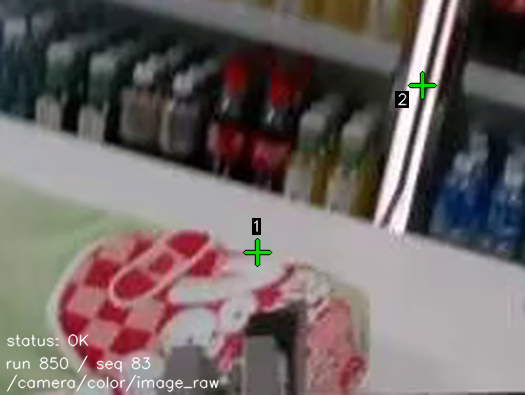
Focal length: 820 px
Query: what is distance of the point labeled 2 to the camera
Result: approx. 111.5 centimetres
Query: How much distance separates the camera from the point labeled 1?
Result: approx. 42.7 centimetres
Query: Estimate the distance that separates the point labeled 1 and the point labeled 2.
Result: approx. 74.6 centimetres
